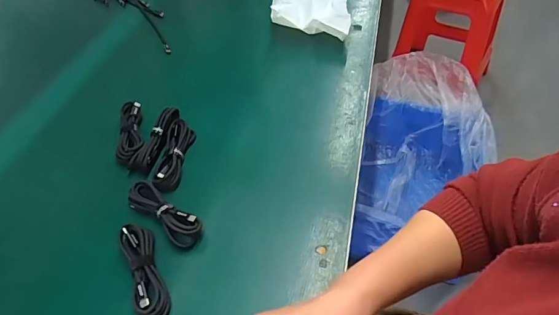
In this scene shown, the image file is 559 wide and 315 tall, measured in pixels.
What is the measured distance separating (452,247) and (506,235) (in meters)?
0.049

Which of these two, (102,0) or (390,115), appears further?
(390,115)

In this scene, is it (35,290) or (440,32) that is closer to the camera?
(35,290)

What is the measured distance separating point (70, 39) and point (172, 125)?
0.434 metres

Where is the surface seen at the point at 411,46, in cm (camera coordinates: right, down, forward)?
(74.8, -62.6, 223.9)

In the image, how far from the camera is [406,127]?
4.937ft

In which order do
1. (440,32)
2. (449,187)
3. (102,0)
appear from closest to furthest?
(449,187) → (102,0) → (440,32)

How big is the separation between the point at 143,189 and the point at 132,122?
0.125m

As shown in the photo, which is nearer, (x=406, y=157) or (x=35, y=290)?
(x=35, y=290)

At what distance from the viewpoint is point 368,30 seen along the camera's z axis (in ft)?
2.514

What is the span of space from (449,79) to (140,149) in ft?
4.230

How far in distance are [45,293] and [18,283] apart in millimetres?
33

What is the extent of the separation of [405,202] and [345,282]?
45.37 inches

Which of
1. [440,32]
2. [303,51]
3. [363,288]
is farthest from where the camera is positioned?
[440,32]

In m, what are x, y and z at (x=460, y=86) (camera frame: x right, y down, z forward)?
(0.665, -0.261, 1.456)

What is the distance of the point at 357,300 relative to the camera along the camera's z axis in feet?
0.992

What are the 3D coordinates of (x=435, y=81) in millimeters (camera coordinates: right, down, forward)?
(603, -293, 1529)

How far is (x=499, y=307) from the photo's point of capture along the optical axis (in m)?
0.223

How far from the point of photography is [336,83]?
648mm

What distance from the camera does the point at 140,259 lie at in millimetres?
415

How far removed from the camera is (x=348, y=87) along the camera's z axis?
636mm

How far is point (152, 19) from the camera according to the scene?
793mm

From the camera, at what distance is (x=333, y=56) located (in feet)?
2.311
